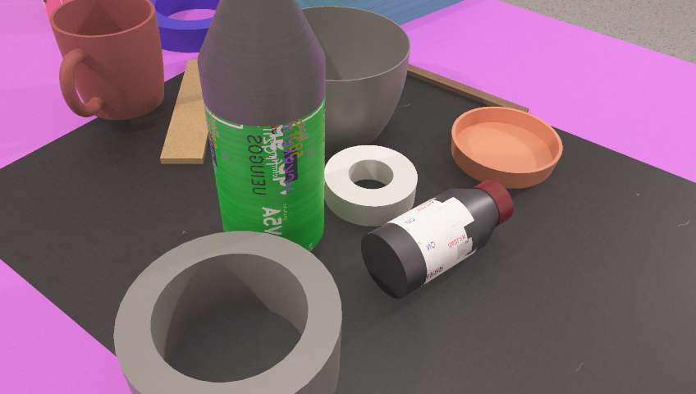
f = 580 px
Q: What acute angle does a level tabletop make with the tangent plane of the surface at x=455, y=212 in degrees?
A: ~14 degrees
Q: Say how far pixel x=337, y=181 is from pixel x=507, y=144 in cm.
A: ~15.2 cm
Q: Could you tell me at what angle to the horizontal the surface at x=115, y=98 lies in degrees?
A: ~83 degrees
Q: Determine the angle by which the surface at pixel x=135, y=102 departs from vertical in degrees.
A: ~8 degrees
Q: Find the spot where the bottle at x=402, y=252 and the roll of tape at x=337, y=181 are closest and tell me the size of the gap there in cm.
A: ~1.7 cm
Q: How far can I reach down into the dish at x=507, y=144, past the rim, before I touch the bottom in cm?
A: ~1.3 cm
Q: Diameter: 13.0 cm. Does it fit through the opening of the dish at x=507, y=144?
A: Nope
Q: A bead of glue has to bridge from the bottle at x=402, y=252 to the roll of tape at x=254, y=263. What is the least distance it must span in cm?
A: ~4.1 cm
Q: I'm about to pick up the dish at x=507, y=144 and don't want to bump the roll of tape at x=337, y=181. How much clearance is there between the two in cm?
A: ~4.3 cm
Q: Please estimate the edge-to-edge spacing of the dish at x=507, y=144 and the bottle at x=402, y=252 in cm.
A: ~3.1 cm
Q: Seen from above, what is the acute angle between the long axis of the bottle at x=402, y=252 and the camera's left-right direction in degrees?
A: ~37 degrees
